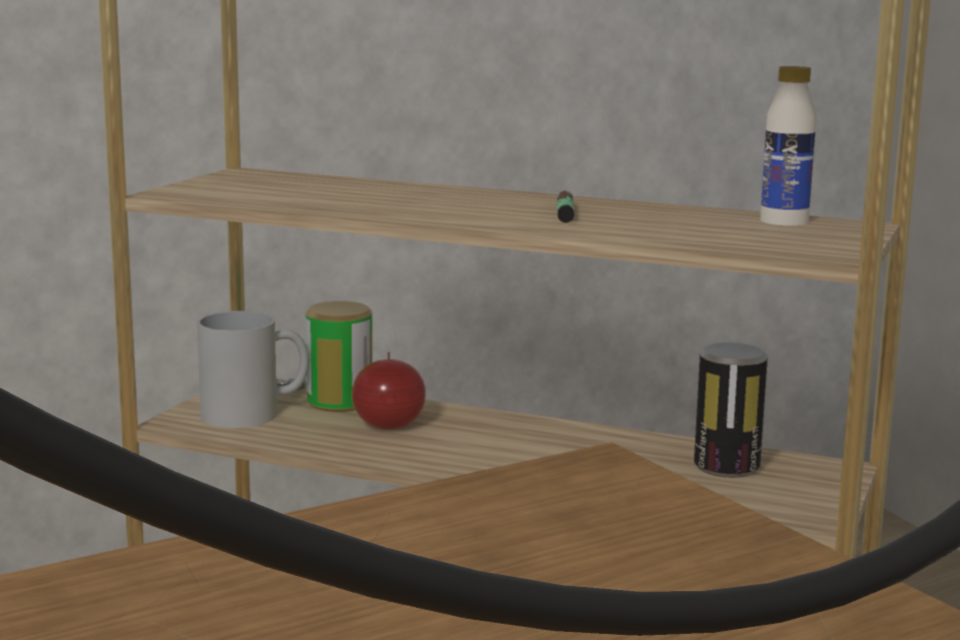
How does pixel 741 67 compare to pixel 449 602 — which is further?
pixel 741 67

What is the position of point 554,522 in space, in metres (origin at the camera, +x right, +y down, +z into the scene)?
(0.045, 0.122, 0.872)

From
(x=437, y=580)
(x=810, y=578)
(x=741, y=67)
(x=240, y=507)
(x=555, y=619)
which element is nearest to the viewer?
(x=240, y=507)

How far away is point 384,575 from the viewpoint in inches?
11.30

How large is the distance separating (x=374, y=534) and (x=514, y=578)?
54.6 cm

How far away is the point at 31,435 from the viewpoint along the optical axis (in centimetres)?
23.8

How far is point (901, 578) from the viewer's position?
39.2 centimetres

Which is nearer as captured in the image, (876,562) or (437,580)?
(437,580)

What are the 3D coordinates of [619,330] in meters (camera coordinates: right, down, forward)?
(0.296, 0.022, 3.079)

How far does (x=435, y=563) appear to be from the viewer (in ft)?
0.981

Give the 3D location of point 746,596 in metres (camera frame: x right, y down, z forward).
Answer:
(0.066, 0.068, 0.358)

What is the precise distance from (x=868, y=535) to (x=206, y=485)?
4.319 feet

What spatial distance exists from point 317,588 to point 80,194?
1929mm

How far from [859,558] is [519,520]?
0.496 m

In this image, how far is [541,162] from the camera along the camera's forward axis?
9.547ft

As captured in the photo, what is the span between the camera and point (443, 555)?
2.704 ft

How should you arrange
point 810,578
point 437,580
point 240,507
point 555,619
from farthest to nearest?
point 810,578 → point 555,619 → point 437,580 → point 240,507

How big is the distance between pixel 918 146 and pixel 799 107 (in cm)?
188.9

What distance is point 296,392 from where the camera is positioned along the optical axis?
65.89 inches

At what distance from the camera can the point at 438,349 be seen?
2.922m

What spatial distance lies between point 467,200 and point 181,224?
4.194 ft

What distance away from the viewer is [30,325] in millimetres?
2593

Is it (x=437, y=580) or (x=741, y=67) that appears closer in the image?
(x=437, y=580)
